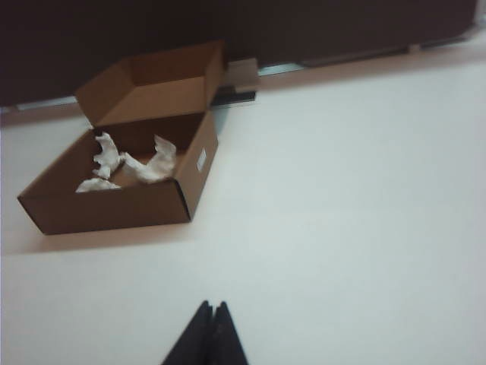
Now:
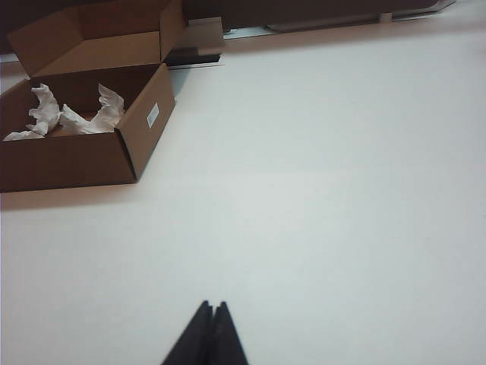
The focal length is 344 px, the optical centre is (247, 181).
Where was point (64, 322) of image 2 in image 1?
[140, 351]
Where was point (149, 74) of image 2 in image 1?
[196, 122]
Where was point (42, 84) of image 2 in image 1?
[103, 133]
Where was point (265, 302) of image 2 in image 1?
[309, 337]
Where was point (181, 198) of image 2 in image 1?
[229, 238]
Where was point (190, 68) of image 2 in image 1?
[230, 108]
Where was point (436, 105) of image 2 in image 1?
[465, 142]
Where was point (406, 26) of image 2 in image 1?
[435, 57]
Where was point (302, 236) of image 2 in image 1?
[340, 275]
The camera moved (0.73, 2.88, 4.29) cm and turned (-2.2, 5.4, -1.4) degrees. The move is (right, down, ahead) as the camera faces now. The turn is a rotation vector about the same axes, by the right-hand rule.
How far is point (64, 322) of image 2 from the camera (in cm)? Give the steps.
Same point in image 1: (140, 351)
Lens distortion: small
Without the rotation = (140, 351) rotated by (2.2, -5.4, 1.4) degrees = (101, 337)
Shift in x = 101 - 64 = 37 px
Pixels from centre = 101 - 247 = -146 px
Depth = (focal length * move right - pixels from centre * move ahead) / shift = (344 * 0.73 - (-146) * 4.29) / 37 = (251.12 - (-626.34)) / 37 = 877.46 / 37 = 23.7 cm
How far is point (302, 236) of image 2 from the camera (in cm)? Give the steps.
Same point in image 1: (340, 275)
Lens distortion: small
Without the rotation = (340, 275) rotated by (2.2, -5.4, 1.4) degrees = (303, 261)
Shift in y = 261 - 236 = 25 px
Pixels from centre = 261 - 181 = 80 px
Depth = (focal length * move down - pixels from centre * move ahead) / shift = (344 * 2.88 - 80 * 4.29) / 25 = (990.72 - 343.2) / 25 = 647.52 / 25 = 25.9 cm
